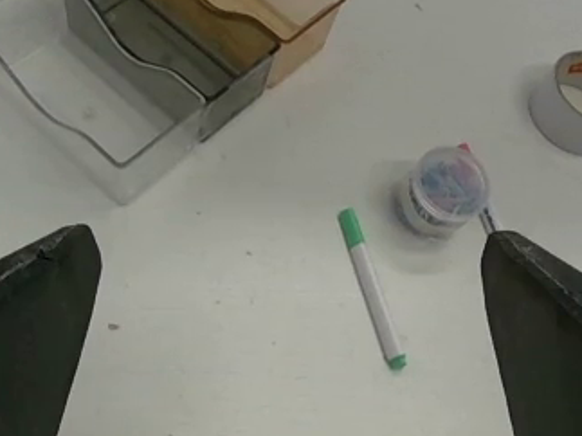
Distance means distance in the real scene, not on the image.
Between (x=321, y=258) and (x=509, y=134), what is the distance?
0.712 ft

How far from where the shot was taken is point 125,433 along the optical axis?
1.469ft

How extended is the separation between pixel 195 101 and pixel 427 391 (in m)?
0.26

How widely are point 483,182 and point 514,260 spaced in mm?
416

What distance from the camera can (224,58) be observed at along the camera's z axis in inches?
22.96

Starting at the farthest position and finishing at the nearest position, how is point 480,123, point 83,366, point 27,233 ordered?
point 480,123 > point 27,233 > point 83,366

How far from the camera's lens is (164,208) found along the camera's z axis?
52.0 cm

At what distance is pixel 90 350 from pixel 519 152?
0.39 meters

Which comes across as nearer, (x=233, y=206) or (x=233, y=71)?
(x=233, y=206)

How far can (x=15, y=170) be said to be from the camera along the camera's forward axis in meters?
0.51

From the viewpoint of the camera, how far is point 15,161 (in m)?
0.51

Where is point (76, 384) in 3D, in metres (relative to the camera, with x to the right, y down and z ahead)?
(-0.134, 0.104, 0.454)

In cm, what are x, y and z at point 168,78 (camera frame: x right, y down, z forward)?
(-8.6, -9.8, 49.4)

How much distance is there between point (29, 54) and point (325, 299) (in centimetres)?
29.9

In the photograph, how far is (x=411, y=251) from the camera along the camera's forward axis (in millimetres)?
544

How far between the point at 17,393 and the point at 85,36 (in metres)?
0.48

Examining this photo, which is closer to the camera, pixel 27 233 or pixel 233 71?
pixel 27 233

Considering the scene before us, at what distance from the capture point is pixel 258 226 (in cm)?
52.8

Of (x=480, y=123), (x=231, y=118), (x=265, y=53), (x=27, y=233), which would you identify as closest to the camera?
(x=27, y=233)

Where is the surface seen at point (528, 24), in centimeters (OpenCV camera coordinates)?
(23.6, -19.2, 68.2)

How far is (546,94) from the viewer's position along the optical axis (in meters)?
0.61

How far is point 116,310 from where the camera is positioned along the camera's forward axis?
1.573ft

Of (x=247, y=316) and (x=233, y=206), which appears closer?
(x=247, y=316)
